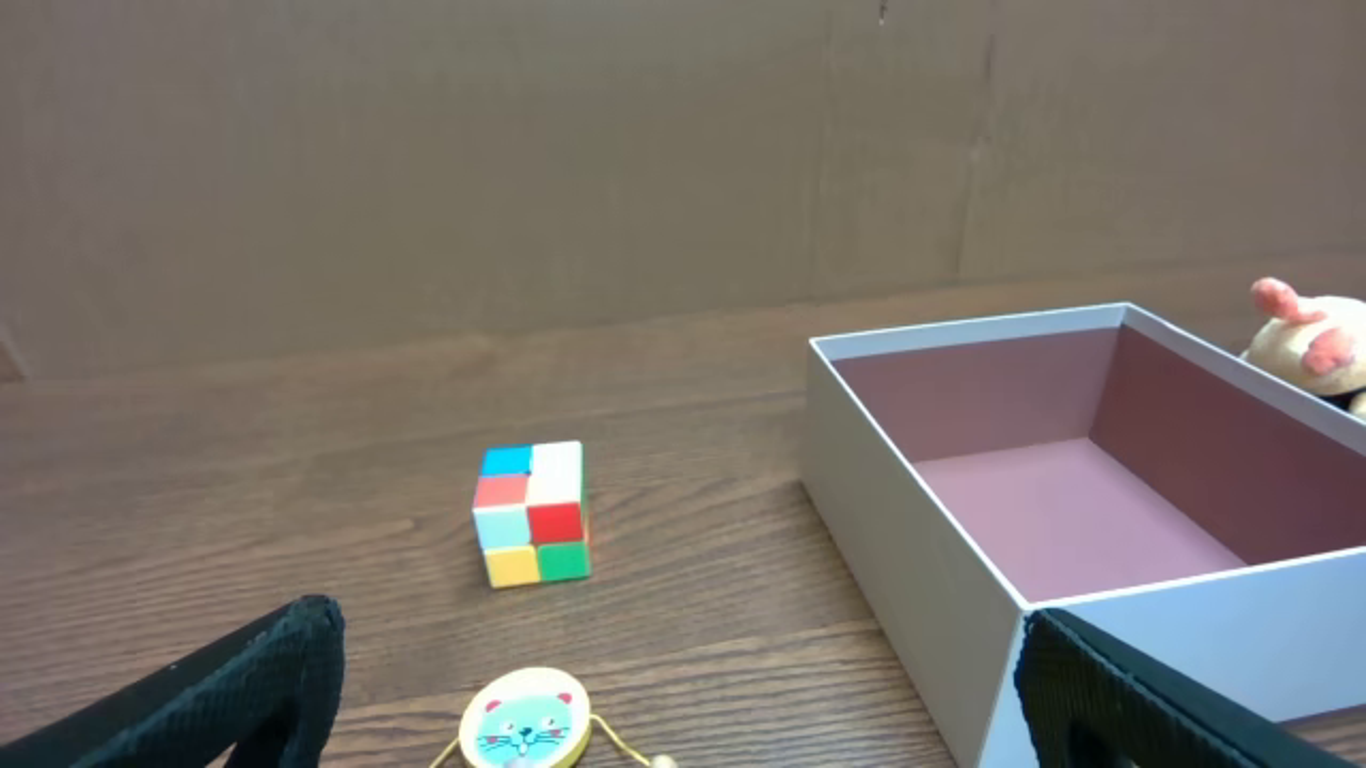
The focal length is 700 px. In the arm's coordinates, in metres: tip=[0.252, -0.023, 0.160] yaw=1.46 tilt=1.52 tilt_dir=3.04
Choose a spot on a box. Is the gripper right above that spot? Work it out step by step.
Box: at (1059, 461)
Where the gripper would land: below the picture
Offset right in the picture ≈ 0.219 m
Offset up in the picture ≈ 0.273 m
Picture right, in the arm's axes = (cos(yaw), sin(yaw)) = (cos(1.46), sin(1.46)) = (0.111, 0.994)
Picture up, in the arm's axes = (-sin(yaw), cos(yaw)) = (-0.994, 0.111)
Move = offset right · picture right + offset up · picture up = 0.219 · (0.111, 0.994) + 0.273 · (-0.994, 0.111) = (-0.247, 0.248) m
New position = tip + move = (0.252, -0.023) + (-0.247, 0.248) = (0.005, 0.225) m
Distance to move = √((-0.247)² + 0.248²) = 0.350 m
Lined up (within 0.02 m)? 0.350 ≥ 0.02, so no
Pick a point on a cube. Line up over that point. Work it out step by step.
Cube: at (528, 491)
Where the gripper would land: below the picture
Offset right in the picture ≈ -0.076 m
Offset up in the picture ≈ 0.192 m
Picture right, in the arm's axes = (cos(yaw), sin(yaw)) = (cos(1.46), sin(1.46)) = (0.111, 0.994)
Picture up, in the arm's axes = (-sin(yaw), cos(yaw)) = (-0.994, 0.111)
Move = offset right · picture right + offset up · picture up = -0.076 · (0.111, 0.994) + 0.192 · (-0.994, 0.111) = (-0.199, -0.054) m
New position = tip + move = (0.252, -0.023) + (-0.199, -0.054) = (0.053, -0.077) m
Distance to move = √((-0.199)² + (-0.054)²) = 0.206 m
Lined up before the move (within 0.02 m)? 0.206 ≥ 0.02, so no
